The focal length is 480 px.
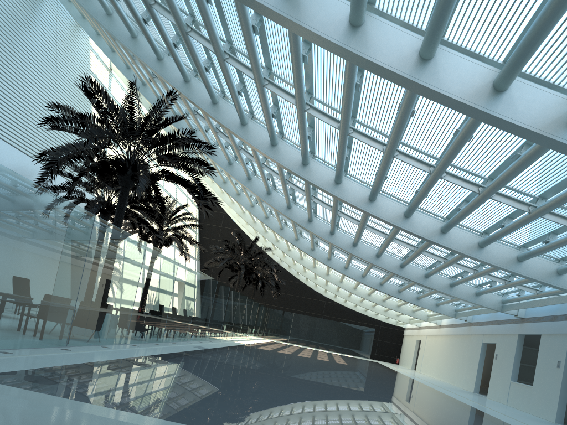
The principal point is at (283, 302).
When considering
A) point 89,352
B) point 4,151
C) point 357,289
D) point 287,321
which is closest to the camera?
point 89,352

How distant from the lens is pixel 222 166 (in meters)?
18.6

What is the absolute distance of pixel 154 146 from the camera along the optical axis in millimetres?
12697

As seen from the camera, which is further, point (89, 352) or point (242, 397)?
point (89, 352)

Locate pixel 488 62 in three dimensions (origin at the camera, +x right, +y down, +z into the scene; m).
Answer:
(2.51, -2.94, 5.92)

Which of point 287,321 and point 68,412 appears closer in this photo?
point 68,412

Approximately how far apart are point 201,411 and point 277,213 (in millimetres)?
16179

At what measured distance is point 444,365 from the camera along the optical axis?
88.6 ft

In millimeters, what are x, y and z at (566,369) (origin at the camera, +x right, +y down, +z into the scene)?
(8195, 1959, 13968)

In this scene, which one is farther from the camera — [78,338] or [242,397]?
[78,338]

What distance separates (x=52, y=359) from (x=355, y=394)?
6.66m

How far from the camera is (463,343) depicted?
24.3m

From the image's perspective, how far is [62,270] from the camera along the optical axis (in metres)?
8.75

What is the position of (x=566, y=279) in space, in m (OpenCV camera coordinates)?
(6.72, -0.55, 11.48)

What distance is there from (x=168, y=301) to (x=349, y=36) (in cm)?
1044

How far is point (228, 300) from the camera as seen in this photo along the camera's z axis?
78.3 feet

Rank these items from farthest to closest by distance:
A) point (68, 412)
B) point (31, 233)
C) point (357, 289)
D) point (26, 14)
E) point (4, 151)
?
point (357, 289) → point (26, 14) → point (4, 151) → point (31, 233) → point (68, 412)

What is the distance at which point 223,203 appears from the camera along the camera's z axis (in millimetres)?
37295

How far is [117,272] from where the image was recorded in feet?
36.1

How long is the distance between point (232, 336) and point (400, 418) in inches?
738

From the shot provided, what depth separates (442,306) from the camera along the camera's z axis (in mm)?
23563

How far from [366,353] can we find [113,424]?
37.6 meters

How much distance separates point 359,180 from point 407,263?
5405 mm
